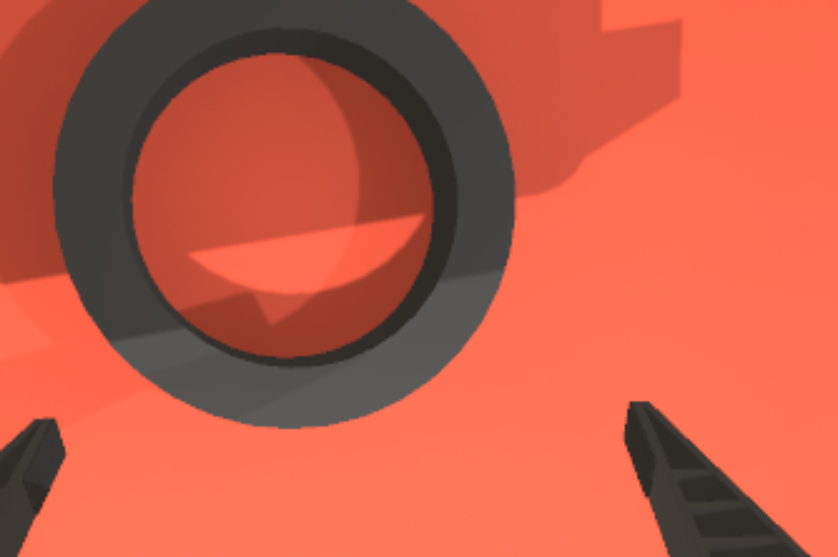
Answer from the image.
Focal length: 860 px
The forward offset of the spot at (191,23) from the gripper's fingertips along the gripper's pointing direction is 0.071 m.
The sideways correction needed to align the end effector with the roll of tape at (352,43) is 0.001 m to the right.
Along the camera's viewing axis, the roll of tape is 0.194 m out.
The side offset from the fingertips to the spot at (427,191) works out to 0.019 m to the right.
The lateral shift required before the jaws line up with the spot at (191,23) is 0.034 m to the left.
